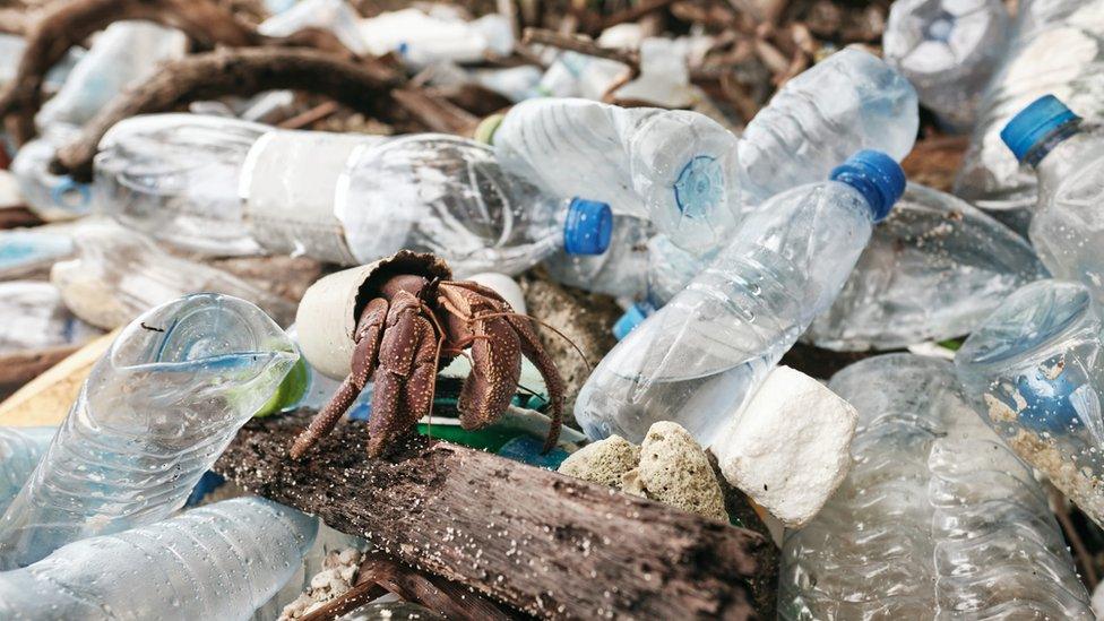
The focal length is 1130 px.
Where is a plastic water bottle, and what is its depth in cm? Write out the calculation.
Pixel: (410, 203)
Opposite edges: (243, 182), (610, 230)
Size in pixels = √((610 − 243)² + (230 − 182)²) = 370 px
True size ≈ 21.3 cm
Distance = focal length × true size ÷ size in pixels = 1130 × 21.3 ÷ 370 = 65.1 cm
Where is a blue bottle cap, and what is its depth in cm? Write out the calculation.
Pixel: (873, 179)
Opposite edges: (847, 158), (898, 198)
Size in pixels = √((898 − 847)² + (198 − 158)²) = 65 px
True size ≈ 3.3 cm
Distance = focal length × true size ÷ size in pixels = 1130 × 3.3 ÷ 65 = 57.4 cm
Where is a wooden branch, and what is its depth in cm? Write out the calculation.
Pixel: (233, 82)
Opposite edges: (60, 149), (382, 65)
Size in pixels = √((382 − 60)² + (149 − 65)²) = 333 px
True size ≈ 23.9 cm
Distance = focal length × true size ÷ size in pixels = 1130 × 23.9 ÷ 333 = 81.1 cm
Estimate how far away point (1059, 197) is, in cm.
57.1
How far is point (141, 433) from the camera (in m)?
0.484
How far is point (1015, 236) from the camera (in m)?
0.636
